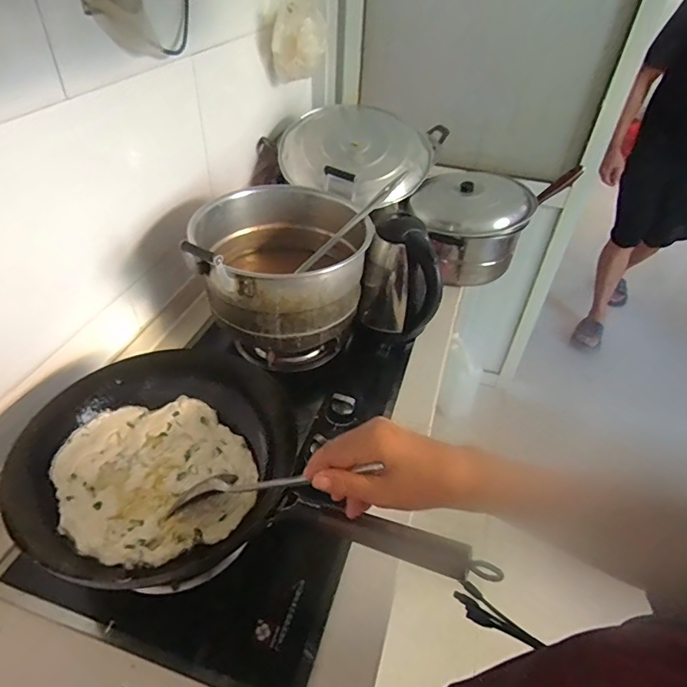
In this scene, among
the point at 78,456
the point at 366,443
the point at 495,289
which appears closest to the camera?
the point at 366,443

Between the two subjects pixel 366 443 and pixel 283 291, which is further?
pixel 283 291

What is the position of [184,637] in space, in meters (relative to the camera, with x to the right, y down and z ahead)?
(-0.182, 0.337, 0.544)

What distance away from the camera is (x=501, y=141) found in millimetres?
1274

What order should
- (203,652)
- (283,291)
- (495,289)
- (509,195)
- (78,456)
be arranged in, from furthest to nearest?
1. (495,289)
2. (509,195)
3. (283,291)
4. (78,456)
5. (203,652)

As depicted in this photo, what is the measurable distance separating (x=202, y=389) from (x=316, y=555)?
0.899 feet

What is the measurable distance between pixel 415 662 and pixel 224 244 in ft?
3.492

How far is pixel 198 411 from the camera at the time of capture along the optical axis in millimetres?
683

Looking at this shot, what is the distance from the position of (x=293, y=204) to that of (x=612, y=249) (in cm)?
177.4

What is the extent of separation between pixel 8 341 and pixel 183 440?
265mm

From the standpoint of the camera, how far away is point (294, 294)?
2.348ft

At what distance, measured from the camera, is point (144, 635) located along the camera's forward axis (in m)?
0.545

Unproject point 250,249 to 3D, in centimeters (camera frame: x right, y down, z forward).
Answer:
(-17.8, -18.1, 91.0)

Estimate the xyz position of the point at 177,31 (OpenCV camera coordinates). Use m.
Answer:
(-0.265, -0.499, 0.760)

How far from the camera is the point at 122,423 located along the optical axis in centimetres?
65.0

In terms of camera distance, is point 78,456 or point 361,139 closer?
point 78,456

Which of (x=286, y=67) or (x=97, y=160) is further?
(x=286, y=67)

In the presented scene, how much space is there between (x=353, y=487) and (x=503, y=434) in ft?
5.510

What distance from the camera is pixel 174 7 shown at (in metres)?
0.729

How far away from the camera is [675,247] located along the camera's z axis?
6.697 feet

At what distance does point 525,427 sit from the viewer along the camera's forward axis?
76.80 inches

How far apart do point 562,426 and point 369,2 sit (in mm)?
1749

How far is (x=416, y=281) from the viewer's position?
2.725ft
